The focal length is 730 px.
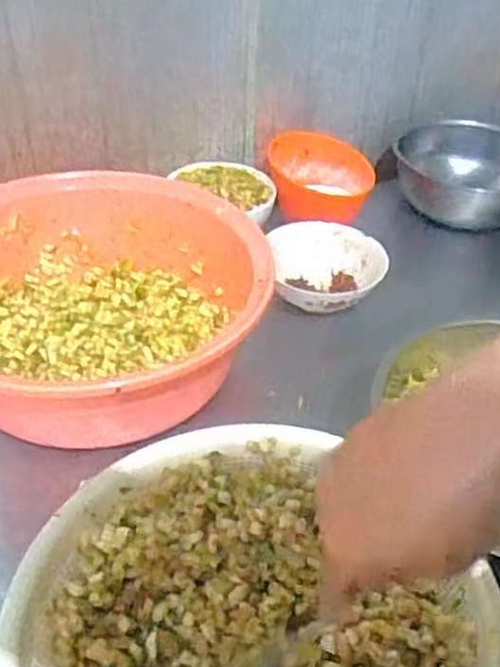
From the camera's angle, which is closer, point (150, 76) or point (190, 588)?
point (190, 588)

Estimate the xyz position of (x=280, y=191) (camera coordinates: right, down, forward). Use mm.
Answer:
(40, -183, 962)

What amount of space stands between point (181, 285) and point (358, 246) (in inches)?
8.65

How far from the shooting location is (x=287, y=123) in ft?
3.501

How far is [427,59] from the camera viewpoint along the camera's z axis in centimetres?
112.4

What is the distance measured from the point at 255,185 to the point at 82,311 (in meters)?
0.303

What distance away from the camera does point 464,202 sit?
1010 millimetres

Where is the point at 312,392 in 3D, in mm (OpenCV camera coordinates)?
(73, 68, 840)

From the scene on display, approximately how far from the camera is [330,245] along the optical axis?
34.99 inches

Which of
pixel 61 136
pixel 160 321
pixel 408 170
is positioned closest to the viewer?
pixel 160 321

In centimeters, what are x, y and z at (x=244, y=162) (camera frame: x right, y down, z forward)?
(-0.7, -23.0, 100.8)

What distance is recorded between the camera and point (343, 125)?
1128 millimetres

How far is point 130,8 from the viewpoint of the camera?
82.0cm

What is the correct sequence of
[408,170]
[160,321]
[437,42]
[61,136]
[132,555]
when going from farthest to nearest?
[437,42] > [408,170] > [61,136] > [160,321] > [132,555]

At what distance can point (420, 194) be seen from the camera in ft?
3.318

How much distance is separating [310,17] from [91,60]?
30.6cm

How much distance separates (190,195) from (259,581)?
454 millimetres

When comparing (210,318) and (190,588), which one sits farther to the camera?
(210,318)

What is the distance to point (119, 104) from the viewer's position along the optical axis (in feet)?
2.910

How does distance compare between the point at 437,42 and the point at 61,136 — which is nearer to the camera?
the point at 61,136

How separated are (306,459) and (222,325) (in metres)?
0.317

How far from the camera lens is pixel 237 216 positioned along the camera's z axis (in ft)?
2.498

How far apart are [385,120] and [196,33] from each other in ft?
1.256
